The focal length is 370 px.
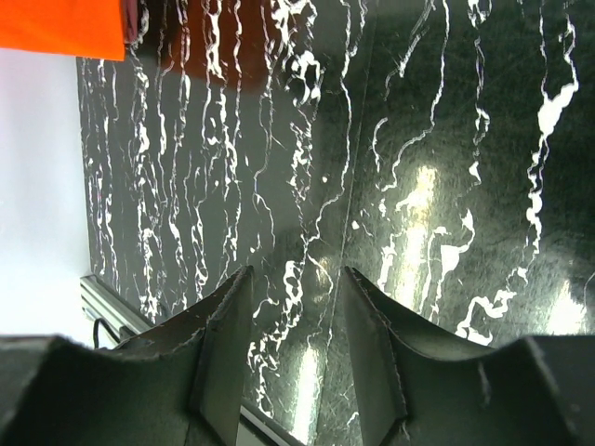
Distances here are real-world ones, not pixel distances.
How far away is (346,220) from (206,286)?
23.7 cm

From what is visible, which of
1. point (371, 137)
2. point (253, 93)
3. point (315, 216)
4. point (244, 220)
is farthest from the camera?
point (244, 220)

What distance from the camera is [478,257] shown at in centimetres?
24.5

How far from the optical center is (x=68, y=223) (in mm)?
734

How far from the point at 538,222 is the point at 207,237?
346mm

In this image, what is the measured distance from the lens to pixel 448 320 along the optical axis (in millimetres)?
265

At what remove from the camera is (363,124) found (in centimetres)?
28.6

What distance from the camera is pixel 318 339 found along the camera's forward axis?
0.354 meters

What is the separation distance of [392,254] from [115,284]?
22.26 inches

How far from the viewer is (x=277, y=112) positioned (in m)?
0.342

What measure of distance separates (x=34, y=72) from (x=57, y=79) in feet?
0.107

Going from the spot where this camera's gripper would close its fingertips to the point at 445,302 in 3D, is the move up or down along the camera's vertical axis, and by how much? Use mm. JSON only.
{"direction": "down", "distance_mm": 36}

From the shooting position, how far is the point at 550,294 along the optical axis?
220 mm

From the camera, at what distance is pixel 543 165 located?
0.698 ft

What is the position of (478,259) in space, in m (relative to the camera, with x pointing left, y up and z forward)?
(-0.120, -0.022, 0.245)

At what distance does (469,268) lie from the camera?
0.250 meters

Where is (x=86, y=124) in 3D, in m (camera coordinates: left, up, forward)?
(0.380, 0.181, 0.640)

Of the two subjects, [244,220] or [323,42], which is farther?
[244,220]

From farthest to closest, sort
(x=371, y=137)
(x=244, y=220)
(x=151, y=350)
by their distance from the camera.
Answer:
(x=244, y=220), (x=371, y=137), (x=151, y=350)

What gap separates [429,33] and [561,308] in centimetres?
19.5

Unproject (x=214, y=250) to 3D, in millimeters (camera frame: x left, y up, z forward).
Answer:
(106, -28, 443)

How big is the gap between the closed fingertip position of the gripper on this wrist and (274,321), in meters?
0.258

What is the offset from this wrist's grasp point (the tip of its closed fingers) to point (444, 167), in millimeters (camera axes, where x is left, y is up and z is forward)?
(-101, 60, 101)

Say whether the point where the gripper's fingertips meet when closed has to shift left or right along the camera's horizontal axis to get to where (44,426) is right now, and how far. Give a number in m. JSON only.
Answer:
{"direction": "left", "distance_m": 0.023}

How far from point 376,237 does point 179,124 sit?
0.296 m

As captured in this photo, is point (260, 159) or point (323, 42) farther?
point (260, 159)

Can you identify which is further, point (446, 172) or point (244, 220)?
point (244, 220)
